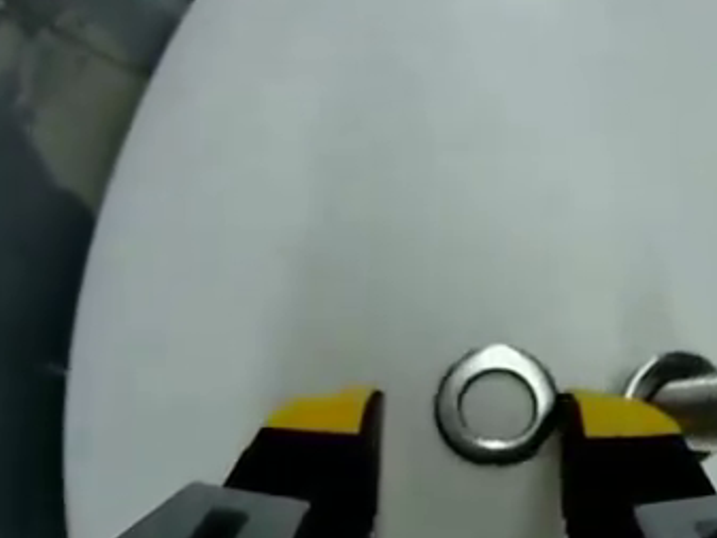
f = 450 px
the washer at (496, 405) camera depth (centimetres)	12.2
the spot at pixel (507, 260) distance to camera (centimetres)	13.4
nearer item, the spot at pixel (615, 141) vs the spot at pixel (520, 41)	spot at pixel (615, 141)
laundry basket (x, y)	No laundry basket in view
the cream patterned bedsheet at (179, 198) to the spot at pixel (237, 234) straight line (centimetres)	No cream patterned bedsheet in view
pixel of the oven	Not in this picture
